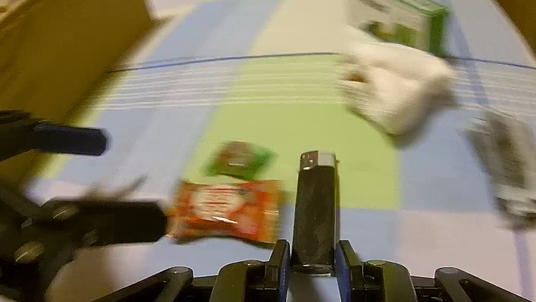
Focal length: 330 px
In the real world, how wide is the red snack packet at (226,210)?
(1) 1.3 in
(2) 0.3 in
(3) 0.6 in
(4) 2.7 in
(1)
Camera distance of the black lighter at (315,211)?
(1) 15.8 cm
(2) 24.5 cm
(1)
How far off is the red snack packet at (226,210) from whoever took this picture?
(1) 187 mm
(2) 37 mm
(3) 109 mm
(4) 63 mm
(1)
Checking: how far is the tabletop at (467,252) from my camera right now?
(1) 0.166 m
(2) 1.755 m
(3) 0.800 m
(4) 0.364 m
(1)
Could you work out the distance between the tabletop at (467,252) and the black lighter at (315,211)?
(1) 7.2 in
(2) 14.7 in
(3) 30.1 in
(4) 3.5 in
(4)
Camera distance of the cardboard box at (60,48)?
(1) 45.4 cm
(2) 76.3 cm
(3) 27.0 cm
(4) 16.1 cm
(3)
